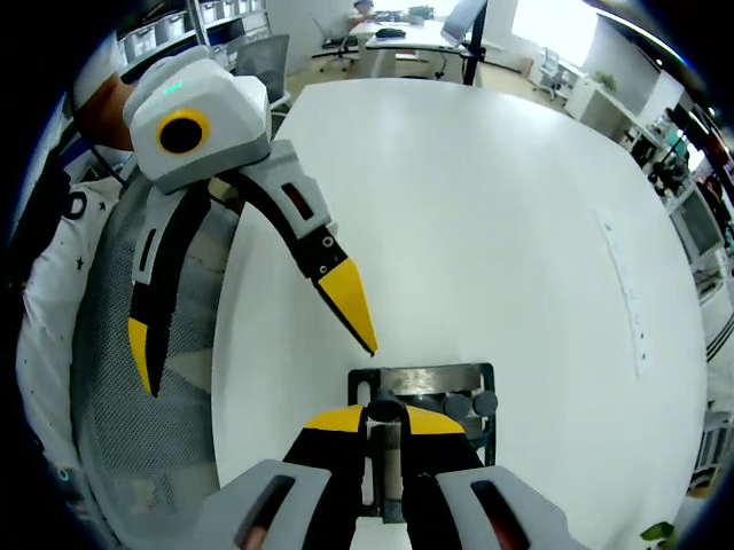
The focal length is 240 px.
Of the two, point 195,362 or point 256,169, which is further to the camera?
point 195,362

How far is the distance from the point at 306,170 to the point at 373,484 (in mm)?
395

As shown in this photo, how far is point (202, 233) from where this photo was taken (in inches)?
9.71

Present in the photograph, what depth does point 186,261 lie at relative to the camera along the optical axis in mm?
230

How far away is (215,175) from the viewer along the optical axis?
0.363ft

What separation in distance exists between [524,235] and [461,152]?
0.167 metres

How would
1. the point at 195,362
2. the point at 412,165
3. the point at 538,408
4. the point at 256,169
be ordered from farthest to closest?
the point at 412,165 → the point at 195,362 → the point at 538,408 → the point at 256,169

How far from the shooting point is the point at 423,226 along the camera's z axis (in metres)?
0.274

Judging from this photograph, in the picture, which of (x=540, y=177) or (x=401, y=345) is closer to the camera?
(x=401, y=345)

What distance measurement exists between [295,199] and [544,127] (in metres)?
0.631

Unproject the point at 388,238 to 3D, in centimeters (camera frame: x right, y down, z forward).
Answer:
(1.3, -5.8, 26.8)

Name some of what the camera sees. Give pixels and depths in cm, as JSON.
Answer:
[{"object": "rubber stopper", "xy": [384, 408], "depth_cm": 11.7}]

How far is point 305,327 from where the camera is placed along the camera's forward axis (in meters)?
0.234

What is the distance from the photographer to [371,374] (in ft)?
0.695

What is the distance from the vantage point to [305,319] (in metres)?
0.237

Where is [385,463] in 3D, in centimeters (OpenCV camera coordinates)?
(0.8, 14.3, 16.5)

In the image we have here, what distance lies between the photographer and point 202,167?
96 mm

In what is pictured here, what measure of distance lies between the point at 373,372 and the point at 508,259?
19.9 centimetres
